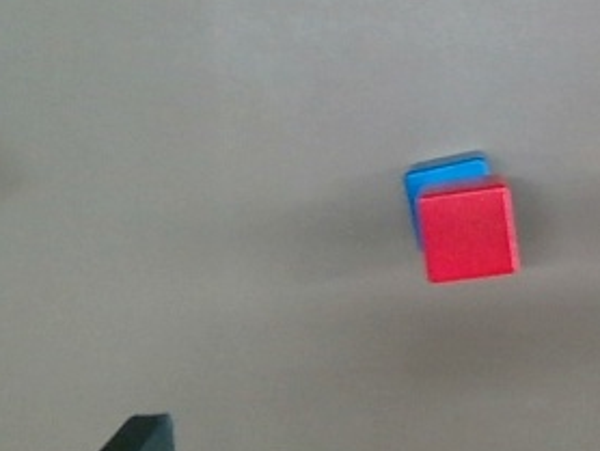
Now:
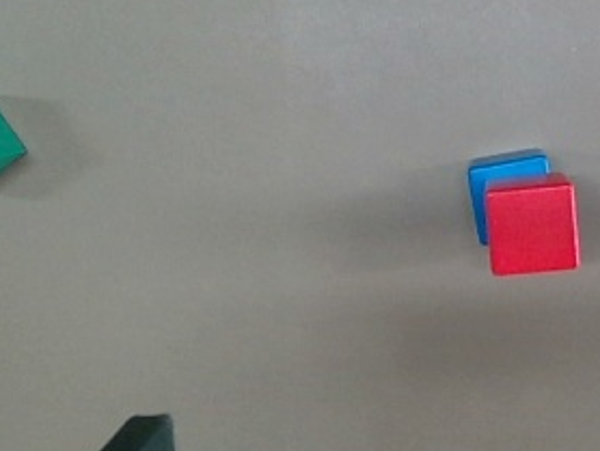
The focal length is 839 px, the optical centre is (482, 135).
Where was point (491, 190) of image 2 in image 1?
[423, 196]
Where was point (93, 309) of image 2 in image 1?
[29, 333]
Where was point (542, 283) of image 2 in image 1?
[490, 288]
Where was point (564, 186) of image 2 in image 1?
[498, 189]
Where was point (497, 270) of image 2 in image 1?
[433, 277]
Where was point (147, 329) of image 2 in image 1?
[86, 351]
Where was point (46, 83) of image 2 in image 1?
out of view
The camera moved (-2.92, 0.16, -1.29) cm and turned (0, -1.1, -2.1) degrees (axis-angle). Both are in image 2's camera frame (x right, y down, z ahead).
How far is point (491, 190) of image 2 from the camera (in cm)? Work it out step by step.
Match in image 1: (423, 196)
Lens distortion: small
With the camera's turn undone = (423, 196) rotated by (0, 1.1, 2.1) degrees = (437, 194)
Disparity in x = 437 - 491 = -54 px
Pixels from centre = 437 - 482 = -45 px
Depth = (focal length × move right - pixels from centre × move ahead) / disparity = (839 × (-2.92) - (-45) × (-1.29)) / (-54) = (-2449.88 - 58.05) / (-54) = -2507.93 / (-54) = 46.4 cm
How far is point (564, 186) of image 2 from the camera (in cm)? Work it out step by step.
Match in image 1: (498, 189)
Lens distortion: small
With the camera's turn undone = (498, 189) rotated by (0, 1.1, 2.1) degrees = (512, 190)
Disparity in x = 512 - 564 = -52 px
Pixels from centre = 512 - 482 = 30 px
Depth = (focal length × move right - pixels from centre × move ahead) / disparity = (839 × (-2.92) - 30 × (-1.29)) / (-52) = (-2449.88 - (-38.7)) / (-52) = -2411.18 / (-52) = 46.4 cm
